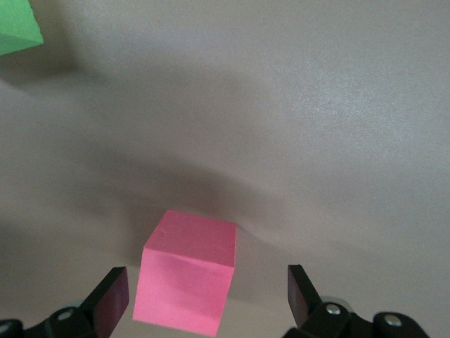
Which side edge, right or left, would the green block at (19, 28) leave the frame through if it took the shortest horizontal path out?
Answer:
left
If you swept your gaze across the photo from one side edge to the other, which edge, left or right, should you start from to reach the green block at (19, 28) as late as possible?
Answer:
right
